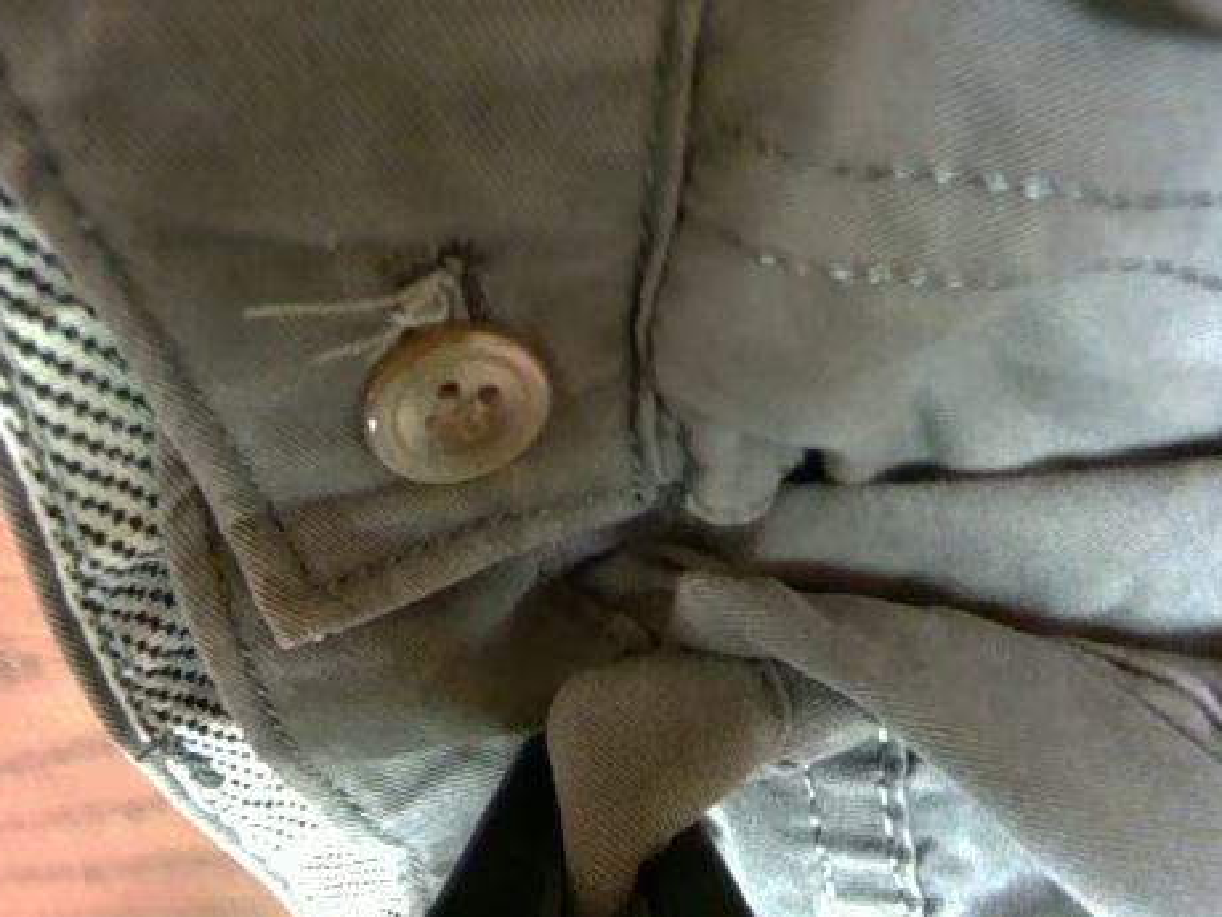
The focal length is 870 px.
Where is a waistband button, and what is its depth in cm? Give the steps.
Position in the image: (455, 405)
Edges: (362, 402), (551, 402)
Apparent span = 551 − 362 = 189 px
True span ≈ 2.1 cm
Distance = focal length × true span ÷ apparent span = 870 × 2.1 ÷ 189 = 9.7 cm
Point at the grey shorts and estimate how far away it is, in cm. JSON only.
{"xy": [1021, 320], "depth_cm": 9.7}
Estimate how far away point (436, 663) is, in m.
0.112
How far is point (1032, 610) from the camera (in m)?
0.117
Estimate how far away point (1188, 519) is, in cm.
11.1
